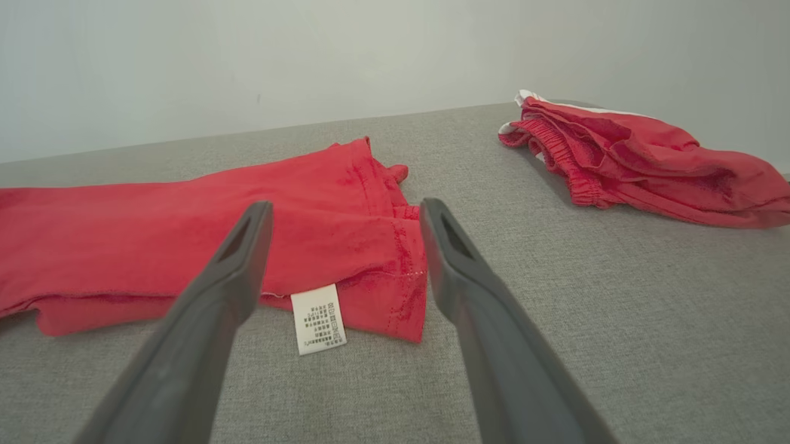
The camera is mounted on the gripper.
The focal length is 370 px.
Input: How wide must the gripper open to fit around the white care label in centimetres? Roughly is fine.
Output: ~3 centimetres
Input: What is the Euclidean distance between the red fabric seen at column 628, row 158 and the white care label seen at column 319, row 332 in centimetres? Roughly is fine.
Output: ~23 centimetres
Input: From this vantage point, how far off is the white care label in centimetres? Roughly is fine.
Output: ~20 centimetres
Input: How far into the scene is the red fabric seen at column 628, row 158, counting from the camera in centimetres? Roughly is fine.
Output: ~24 centimetres
